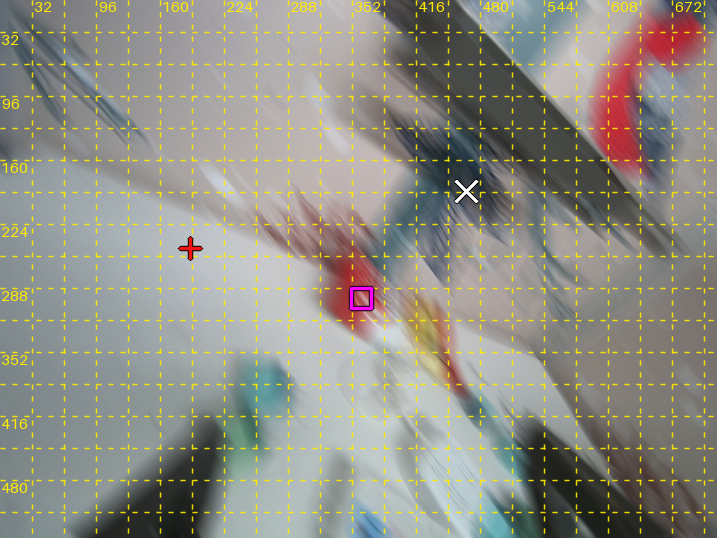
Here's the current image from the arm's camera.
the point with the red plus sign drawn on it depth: 43.7 centimetres.
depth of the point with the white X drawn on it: 57.6 centimetres.
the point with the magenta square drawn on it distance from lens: 47.9 centimetres.
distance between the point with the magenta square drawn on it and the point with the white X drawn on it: 29.2 centimetres.
